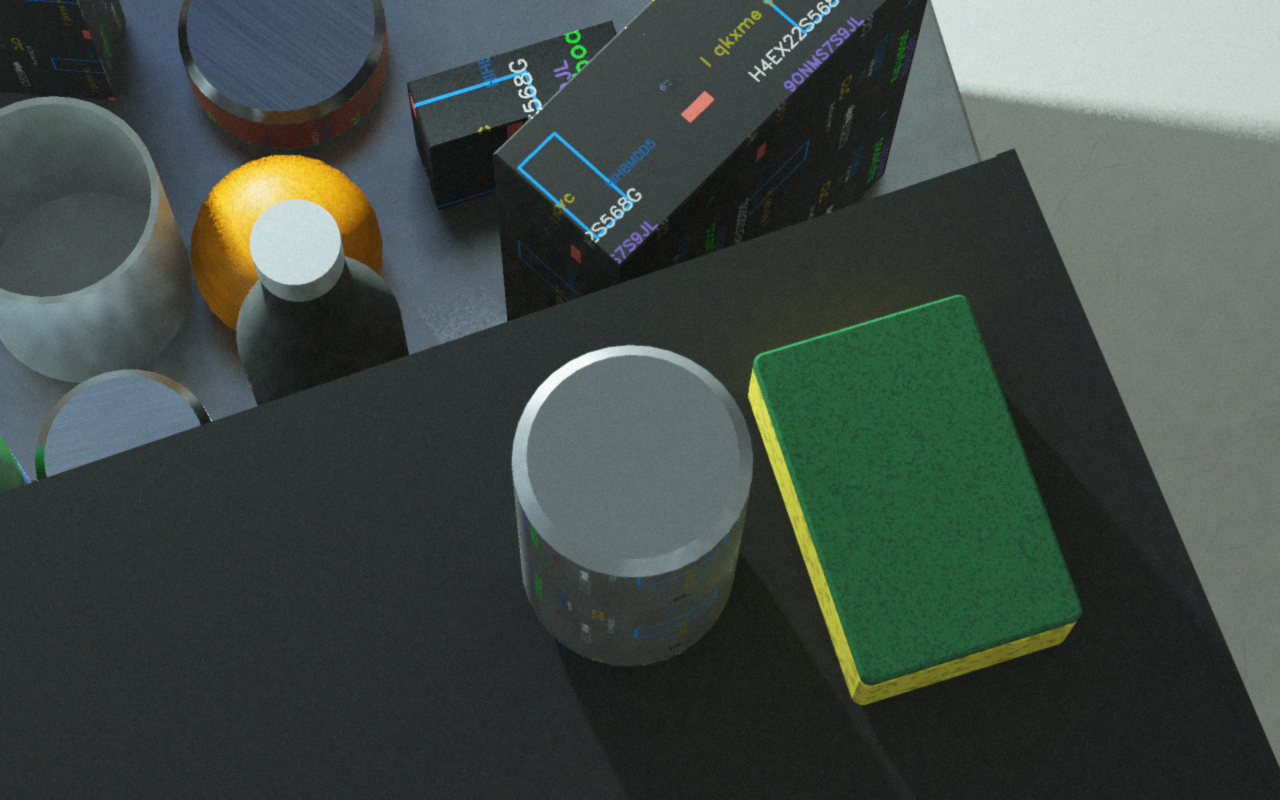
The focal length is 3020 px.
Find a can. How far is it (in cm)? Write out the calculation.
Location: (630, 502)
Edge pixels: (516, 505), (746, 505)
Size in pixels = 746 − 516 = 230 px
Actual size ≈ 6.3 cm
Depth = focal length × actual size ÷ size in pixels = 3020 × 6.3 ÷ 230 = 82.7 cm
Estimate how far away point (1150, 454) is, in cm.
208.5
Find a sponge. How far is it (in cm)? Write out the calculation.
Location: (912, 499)
Edge pixels: (854, 325), (973, 670)
Size in pixels = √((973 − 854)² + (670 − 325)²) = 365 px
Actual size ≈ 11.1 cm
Depth = focal length × actual size ÷ size in pixels = 3020 × 11.1 ÷ 365 = 91.8 cm
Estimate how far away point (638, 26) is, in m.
1.041
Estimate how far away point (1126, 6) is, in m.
2.185
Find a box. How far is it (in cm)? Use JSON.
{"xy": [699, 138], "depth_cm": 102.9}
